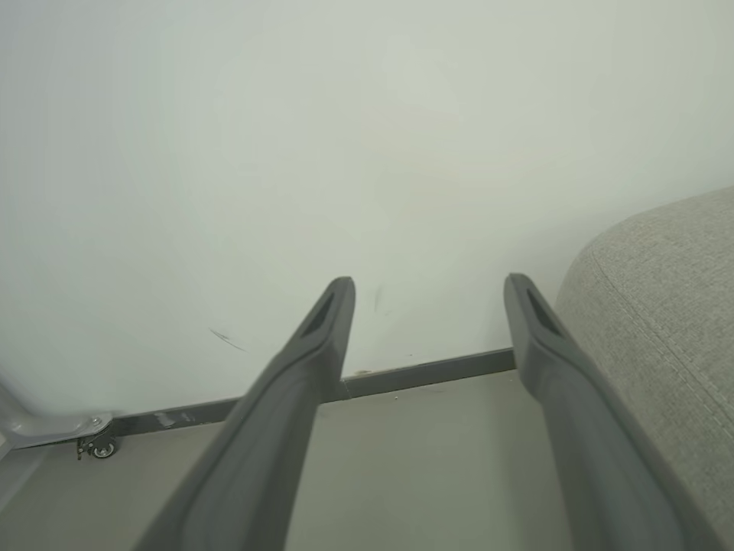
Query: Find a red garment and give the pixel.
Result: no red garment in this image
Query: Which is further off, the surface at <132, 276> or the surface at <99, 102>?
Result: the surface at <132, 276>
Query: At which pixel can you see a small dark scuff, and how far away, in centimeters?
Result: <226, 338>, 66 centimetres
